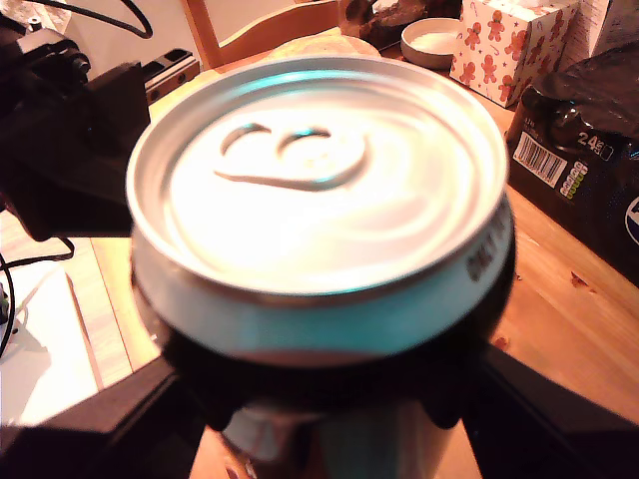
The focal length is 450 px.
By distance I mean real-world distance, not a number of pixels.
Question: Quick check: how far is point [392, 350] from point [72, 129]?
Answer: ~17.2cm

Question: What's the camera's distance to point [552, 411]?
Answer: ~8.3cm

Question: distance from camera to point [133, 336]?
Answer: ~42.9cm

